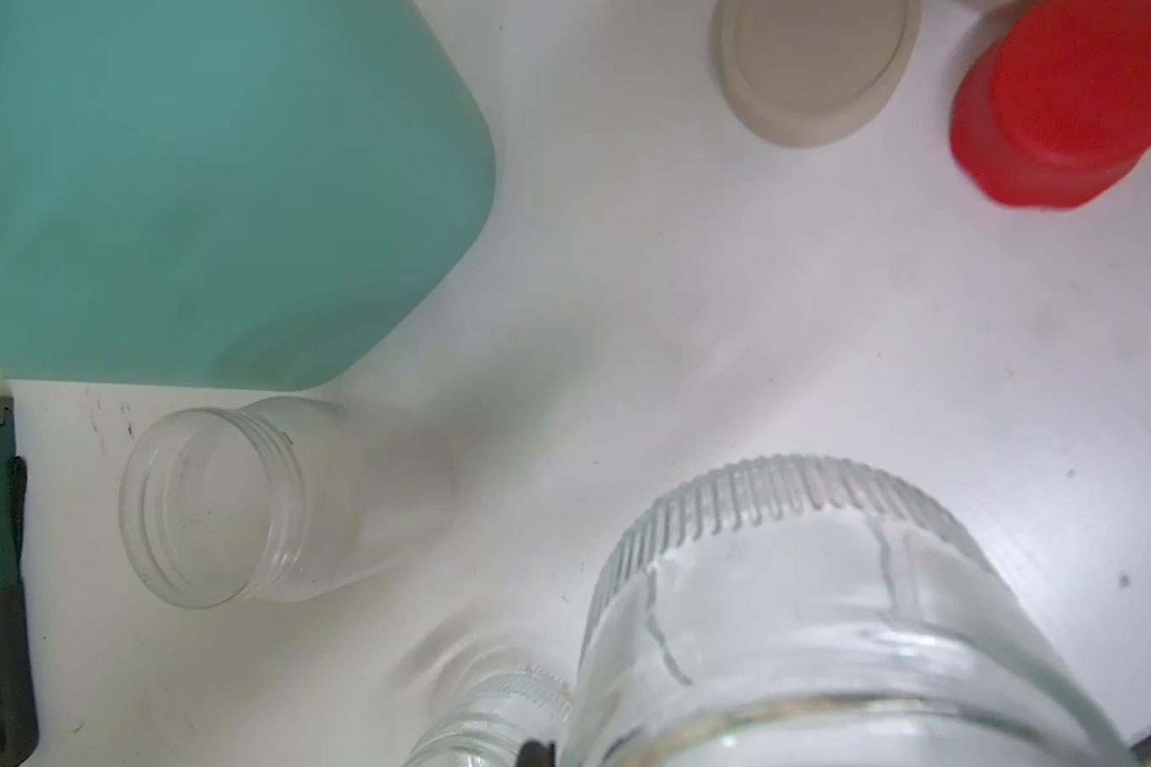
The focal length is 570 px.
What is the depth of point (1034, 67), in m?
0.208
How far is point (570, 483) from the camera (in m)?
0.283
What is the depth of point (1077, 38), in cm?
20.4
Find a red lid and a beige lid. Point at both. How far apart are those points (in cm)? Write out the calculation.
Red lid: pixel (1096, 58), depth ≈ 20.2 cm
Beige lid: pixel (823, 2), depth ≈ 24.6 cm
Gap across the image ≈ 9.4 cm
Depth gap = 24.6 − 20.2 = 4.4 cm
Total distance = √(gap across the image² + depth gap²) = √(9.4² + 4.4²) = 10.4 cm
